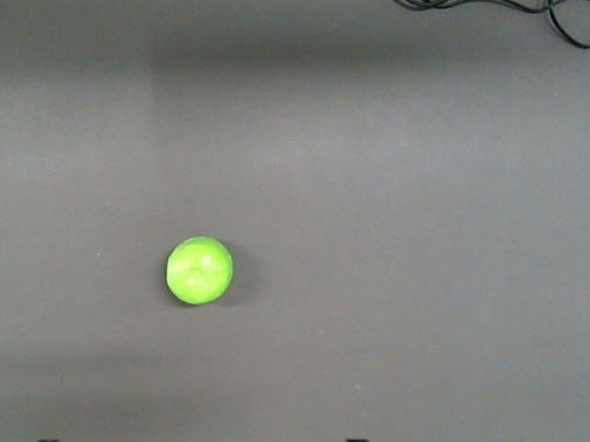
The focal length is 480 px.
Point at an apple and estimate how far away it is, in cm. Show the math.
Position in the image: (199, 270)
Edges: (199, 237), (199, 305)
Span in pixels = 305 - 237 = 68 px
Actual span ~ 7.6 cm
Depth = focal length * actual span / span in pixels = 480 * 7.6 / 68 = 53.6 cm
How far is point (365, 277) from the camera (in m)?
0.590
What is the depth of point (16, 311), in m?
0.605
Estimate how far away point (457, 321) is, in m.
0.596
